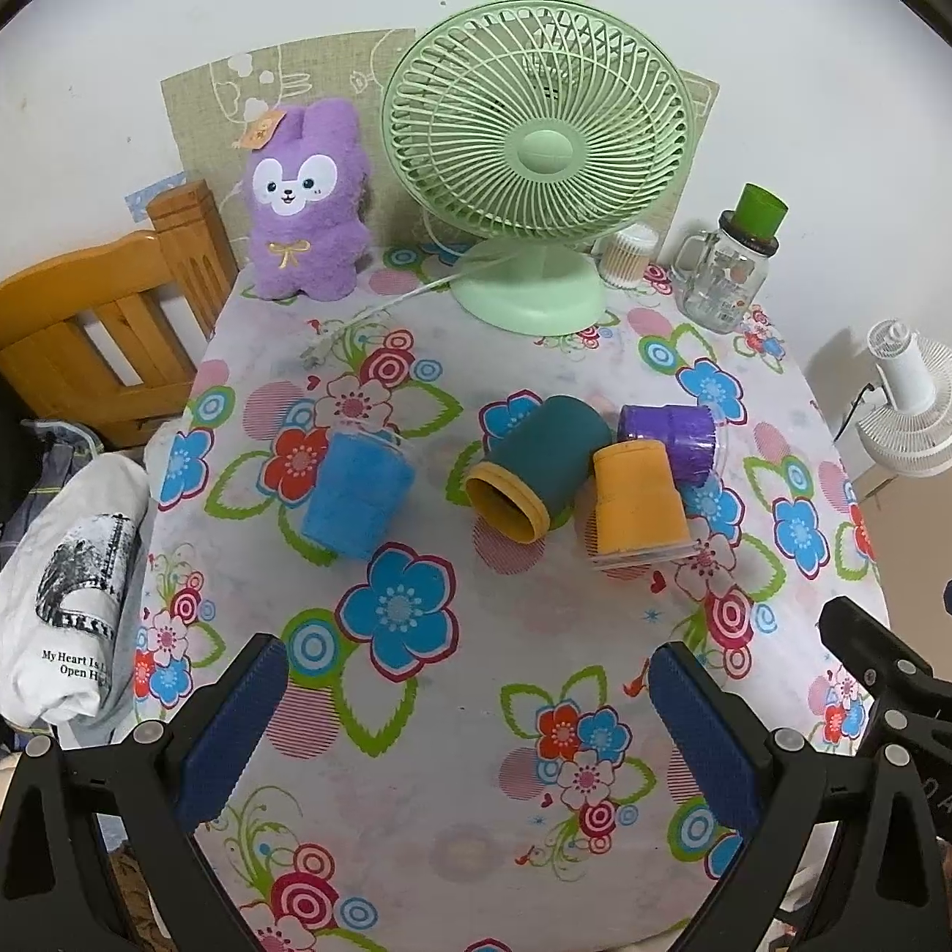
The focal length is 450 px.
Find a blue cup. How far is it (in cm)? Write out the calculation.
Pixel: (365, 477)
Endpoints: (331, 550), (381, 438)
Size in pixels = sqrt((381 - 331)^2 + (550 - 438)^2) = 123 px
Actual size: about 8.0 cm
Depth = focal length * actual size / size in pixels = 450 * 8.0 / 123 = 29.3 cm
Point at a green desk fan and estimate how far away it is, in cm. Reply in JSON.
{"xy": [536, 127], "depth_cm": 19.8}
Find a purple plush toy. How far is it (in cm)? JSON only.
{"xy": [305, 180], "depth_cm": 32.6}
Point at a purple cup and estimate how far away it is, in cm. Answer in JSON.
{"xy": [687, 431], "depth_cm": 30.7}
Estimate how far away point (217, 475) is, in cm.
34.5
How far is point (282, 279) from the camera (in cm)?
40.5
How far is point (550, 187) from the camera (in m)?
0.245
